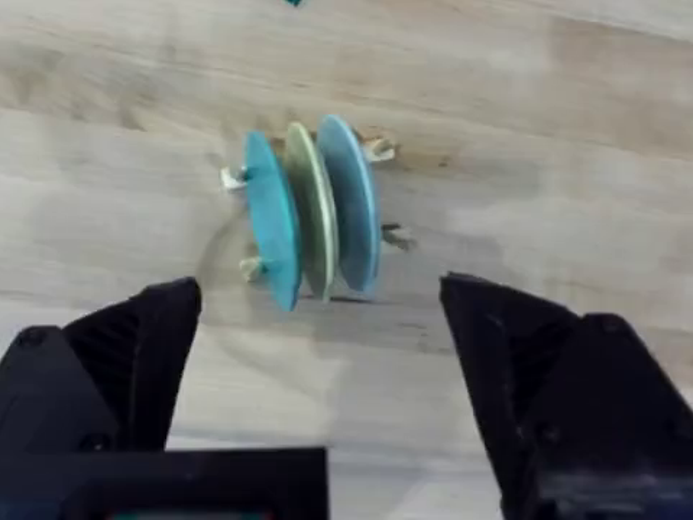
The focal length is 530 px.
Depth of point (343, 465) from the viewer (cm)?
Roughly 42.0 cm from the viewpoint.

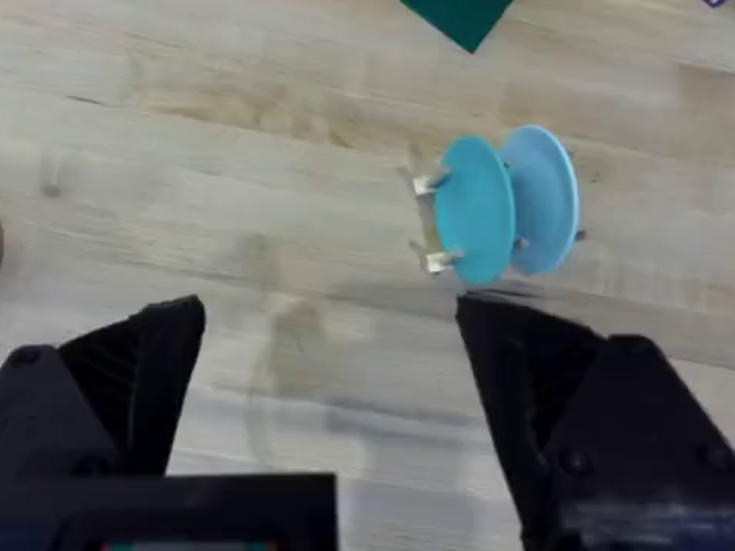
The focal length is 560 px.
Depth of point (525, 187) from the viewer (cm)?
Roughly 45.3 cm from the viewpoint.

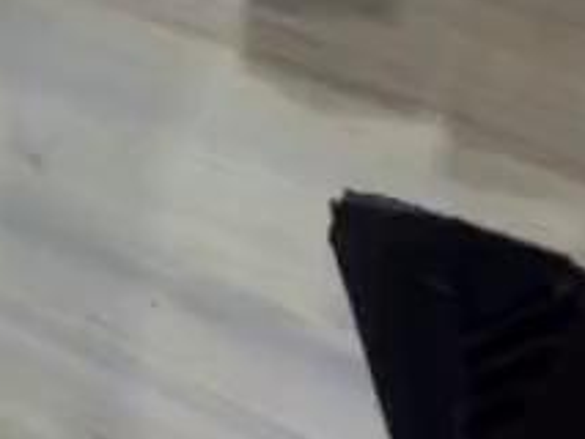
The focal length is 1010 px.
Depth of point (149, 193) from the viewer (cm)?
Roughly 39.4 cm from the viewpoint.

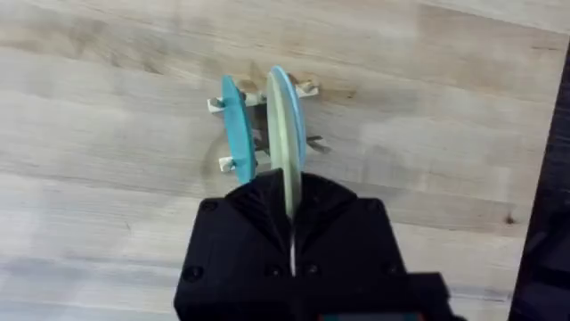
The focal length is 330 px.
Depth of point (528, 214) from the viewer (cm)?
Roughly 44.2 cm from the viewpoint.

